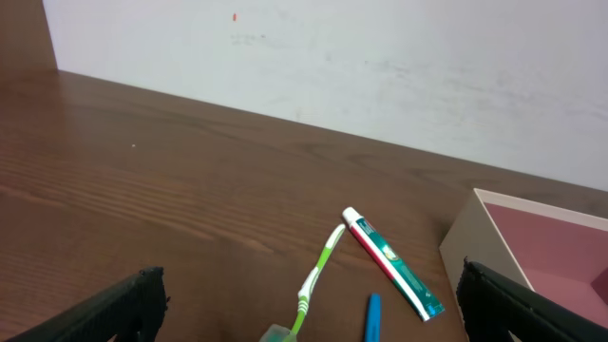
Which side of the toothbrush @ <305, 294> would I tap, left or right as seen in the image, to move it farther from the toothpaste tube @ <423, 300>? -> Right
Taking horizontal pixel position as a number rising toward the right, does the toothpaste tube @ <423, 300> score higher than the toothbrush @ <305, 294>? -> Yes
